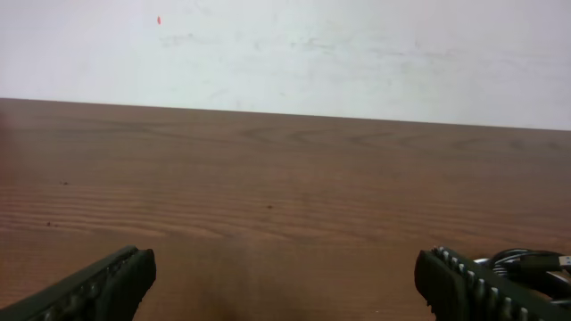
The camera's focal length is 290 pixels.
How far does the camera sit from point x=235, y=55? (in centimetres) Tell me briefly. Roughly 55.7 cm from the viewpoint.
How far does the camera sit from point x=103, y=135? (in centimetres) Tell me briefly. Roughly 49.1 cm from the viewpoint.
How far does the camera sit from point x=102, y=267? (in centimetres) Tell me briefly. Roughly 7.3 cm from the viewpoint.
